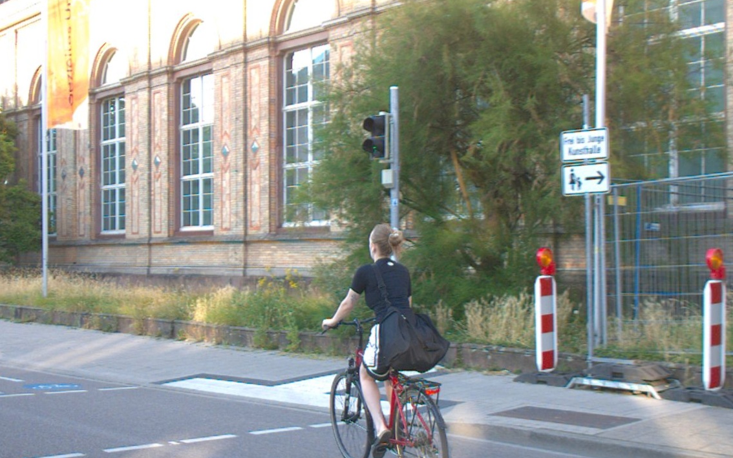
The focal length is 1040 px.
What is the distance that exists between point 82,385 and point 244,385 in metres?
2.18

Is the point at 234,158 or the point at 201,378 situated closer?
the point at 201,378

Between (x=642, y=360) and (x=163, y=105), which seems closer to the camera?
(x=642, y=360)

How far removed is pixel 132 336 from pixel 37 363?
10.1ft

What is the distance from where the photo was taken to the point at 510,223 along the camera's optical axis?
52.0 ft

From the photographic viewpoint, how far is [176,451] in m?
8.45

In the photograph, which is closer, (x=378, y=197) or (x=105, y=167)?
(x=378, y=197)

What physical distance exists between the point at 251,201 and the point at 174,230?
407 centimetres

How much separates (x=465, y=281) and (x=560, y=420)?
486cm

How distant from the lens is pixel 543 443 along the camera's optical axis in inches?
356

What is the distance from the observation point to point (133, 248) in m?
31.3

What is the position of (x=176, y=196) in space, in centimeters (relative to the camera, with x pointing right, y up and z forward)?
(-548, 90, 2981)

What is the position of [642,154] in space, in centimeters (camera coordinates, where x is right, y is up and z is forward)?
(371, 96, 1442)

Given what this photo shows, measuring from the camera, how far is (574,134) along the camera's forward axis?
1171cm

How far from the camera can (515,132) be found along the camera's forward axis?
45.9ft

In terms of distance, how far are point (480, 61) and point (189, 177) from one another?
56.5ft

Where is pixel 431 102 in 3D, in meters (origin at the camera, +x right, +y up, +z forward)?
(0.93, 1.74, 15.17)

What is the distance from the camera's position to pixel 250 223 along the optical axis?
1055 inches

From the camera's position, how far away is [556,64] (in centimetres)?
1347

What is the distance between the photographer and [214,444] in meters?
8.75

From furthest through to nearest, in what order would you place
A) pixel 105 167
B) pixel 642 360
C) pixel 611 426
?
pixel 105 167
pixel 642 360
pixel 611 426

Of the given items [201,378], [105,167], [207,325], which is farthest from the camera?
[105,167]

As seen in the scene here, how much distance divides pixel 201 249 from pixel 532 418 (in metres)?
19.8
